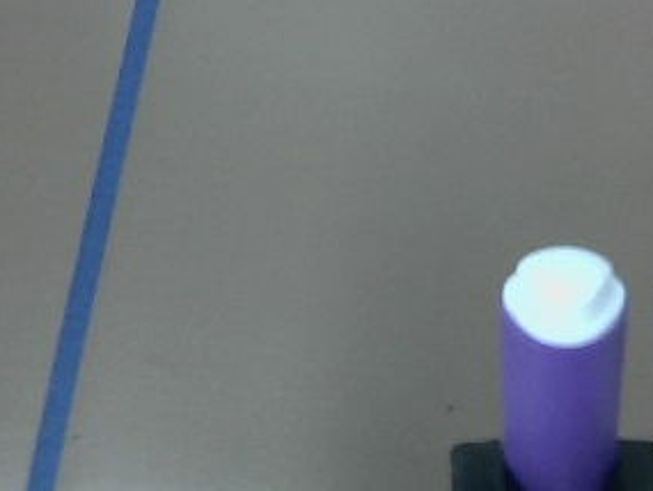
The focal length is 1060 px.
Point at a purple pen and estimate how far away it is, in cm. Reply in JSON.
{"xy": [562, 294], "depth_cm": 12.6}
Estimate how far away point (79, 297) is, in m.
0.405
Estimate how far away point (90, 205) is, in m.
0.417
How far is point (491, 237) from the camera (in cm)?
41.5
